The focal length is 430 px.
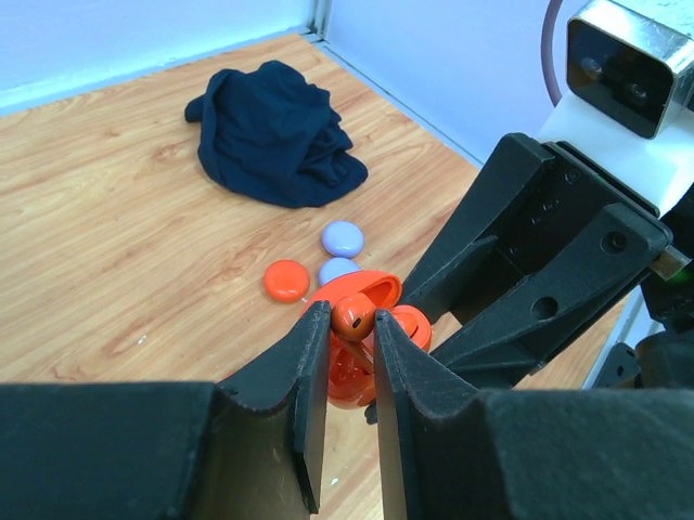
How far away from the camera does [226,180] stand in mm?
504

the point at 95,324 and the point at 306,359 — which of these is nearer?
the point at 306,359

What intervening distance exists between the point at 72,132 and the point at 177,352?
0.327m

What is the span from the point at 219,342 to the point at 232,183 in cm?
19.8

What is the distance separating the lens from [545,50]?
26.0 centimetres

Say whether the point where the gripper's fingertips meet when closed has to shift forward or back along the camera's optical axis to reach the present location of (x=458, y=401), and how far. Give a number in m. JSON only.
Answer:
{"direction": "back", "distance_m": 0.079}

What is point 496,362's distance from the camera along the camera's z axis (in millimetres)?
177

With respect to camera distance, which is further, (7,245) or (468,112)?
(468,112)

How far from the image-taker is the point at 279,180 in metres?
0.494

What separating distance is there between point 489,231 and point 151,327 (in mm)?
344

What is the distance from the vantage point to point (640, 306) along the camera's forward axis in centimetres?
57.7

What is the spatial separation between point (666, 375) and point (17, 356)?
0.562 meters

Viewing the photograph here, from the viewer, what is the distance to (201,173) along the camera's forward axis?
526 millimetres

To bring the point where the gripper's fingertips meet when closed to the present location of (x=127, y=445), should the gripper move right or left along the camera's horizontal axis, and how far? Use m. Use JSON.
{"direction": "left", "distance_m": 0.016}

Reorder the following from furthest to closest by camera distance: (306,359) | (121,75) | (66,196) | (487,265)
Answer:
(121,75)
(66,196)
(487,265)
(306,359)

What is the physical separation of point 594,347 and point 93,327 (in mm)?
553

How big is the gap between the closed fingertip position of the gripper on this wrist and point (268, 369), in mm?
65

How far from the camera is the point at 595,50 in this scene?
14.2 cm

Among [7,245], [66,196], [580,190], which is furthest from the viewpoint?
[66,196]

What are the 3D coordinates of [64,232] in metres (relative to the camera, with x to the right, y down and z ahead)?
(-0.301, -0.033, 0.437)

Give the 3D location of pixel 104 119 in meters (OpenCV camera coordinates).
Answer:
(-0.321, -0.186, 0.540)

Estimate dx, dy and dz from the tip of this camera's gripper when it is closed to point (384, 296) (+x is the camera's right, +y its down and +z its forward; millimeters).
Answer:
(12, -6, 12)

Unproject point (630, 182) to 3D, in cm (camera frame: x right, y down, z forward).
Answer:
(10.6, -3.1, 16.1)

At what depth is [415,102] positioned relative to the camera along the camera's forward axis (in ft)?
2.607

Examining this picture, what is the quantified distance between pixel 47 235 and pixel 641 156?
0.504m

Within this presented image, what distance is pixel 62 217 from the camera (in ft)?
1.463

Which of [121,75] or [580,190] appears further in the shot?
[121,75]
